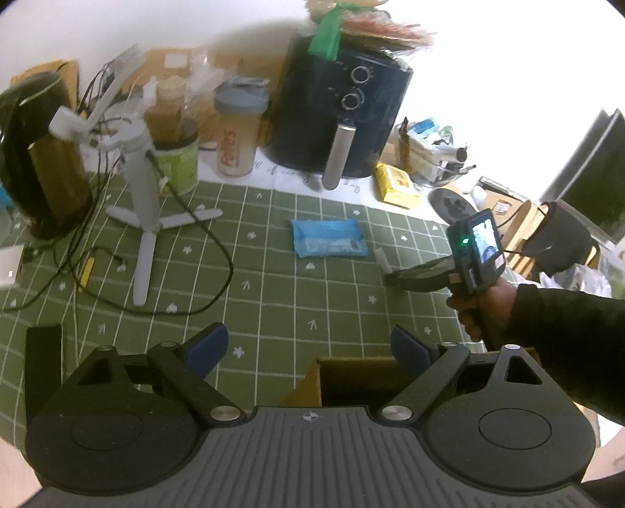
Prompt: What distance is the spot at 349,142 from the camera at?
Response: Looks like 478 millimeters.

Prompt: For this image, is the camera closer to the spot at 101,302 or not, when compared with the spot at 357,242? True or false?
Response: True

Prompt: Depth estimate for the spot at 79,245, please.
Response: Looks like 364 millimeters.

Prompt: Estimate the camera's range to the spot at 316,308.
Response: Close to 412 millimeters.

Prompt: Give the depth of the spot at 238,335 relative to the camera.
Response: I'd estimate 360 millimeters.

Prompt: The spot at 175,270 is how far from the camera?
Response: 390 millimeters, roughly.

